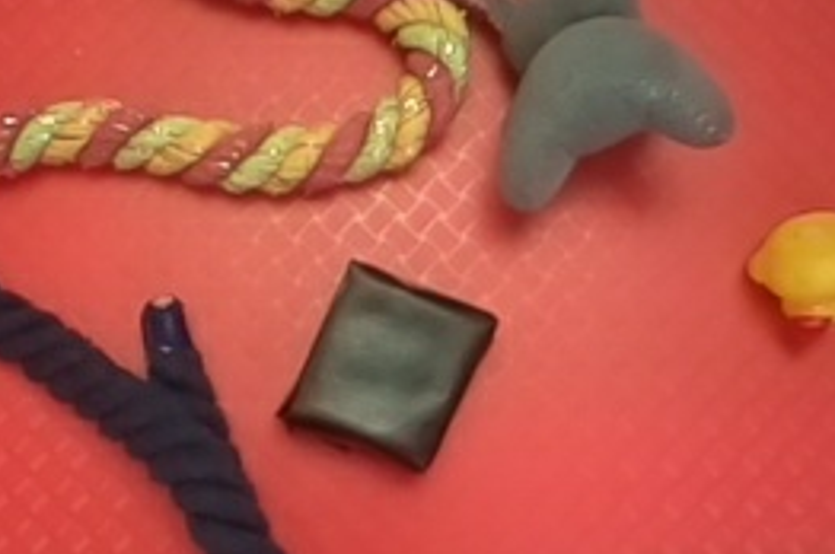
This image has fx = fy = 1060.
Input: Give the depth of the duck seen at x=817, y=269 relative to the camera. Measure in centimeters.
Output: It's roughly 29 cm from the lens.
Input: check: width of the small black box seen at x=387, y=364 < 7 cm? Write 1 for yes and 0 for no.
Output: 1
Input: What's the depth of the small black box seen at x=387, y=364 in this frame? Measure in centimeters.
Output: It's about 29 cm away.
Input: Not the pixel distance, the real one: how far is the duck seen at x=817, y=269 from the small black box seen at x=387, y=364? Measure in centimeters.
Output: roughly 12 cm
